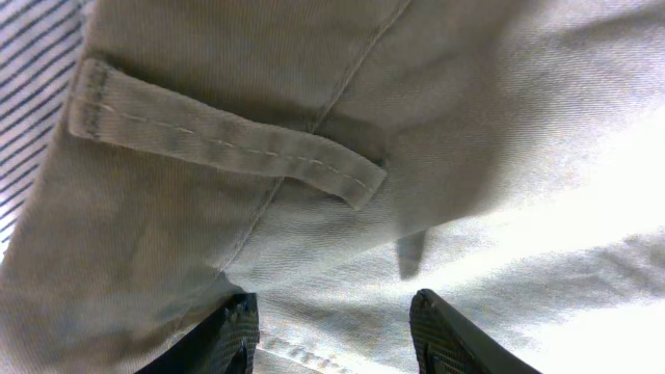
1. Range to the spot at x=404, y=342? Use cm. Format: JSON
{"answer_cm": 12.7}
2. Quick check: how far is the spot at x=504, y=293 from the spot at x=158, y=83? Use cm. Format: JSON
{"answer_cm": 13.2}
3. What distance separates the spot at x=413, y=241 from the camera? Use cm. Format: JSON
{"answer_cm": 10.5}
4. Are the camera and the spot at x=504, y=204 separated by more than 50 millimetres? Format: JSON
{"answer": true}
